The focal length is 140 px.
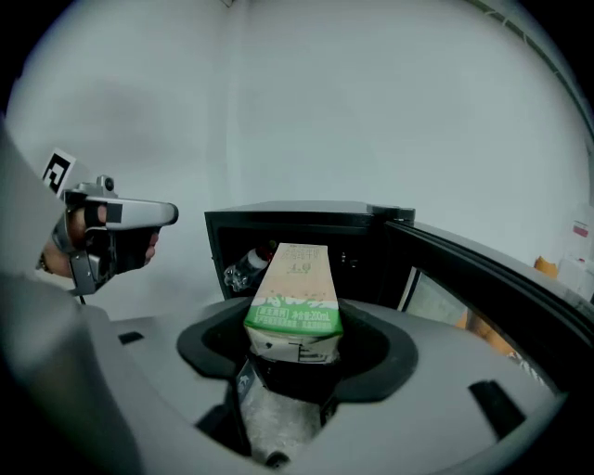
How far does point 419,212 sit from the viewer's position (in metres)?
0.437

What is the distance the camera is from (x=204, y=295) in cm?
61.8

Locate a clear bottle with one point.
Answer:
(242, 264)

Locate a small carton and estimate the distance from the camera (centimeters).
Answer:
(292,297), 8.2 centimeters

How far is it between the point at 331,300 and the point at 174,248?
26.30 inches

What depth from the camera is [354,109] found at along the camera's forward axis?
1.316ft

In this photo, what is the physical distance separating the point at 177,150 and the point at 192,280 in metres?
0.588

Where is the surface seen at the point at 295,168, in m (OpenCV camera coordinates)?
(-0.001, -0.259, 0.535)

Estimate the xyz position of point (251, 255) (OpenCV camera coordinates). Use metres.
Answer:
(-0.121, 0.064, 0.373)

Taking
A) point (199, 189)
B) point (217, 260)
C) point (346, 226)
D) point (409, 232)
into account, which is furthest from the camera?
point (199, 189)

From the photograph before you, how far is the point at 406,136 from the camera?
37.4 cm

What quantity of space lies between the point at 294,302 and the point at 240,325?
1.33 inches

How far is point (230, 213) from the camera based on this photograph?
0.857 ft

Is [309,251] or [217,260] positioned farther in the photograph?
[217,260]

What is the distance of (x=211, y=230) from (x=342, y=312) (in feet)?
1.022

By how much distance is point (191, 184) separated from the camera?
0.536m

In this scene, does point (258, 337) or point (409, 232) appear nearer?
point (258, 337)

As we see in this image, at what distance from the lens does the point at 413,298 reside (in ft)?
0.447

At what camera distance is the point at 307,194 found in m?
0.553
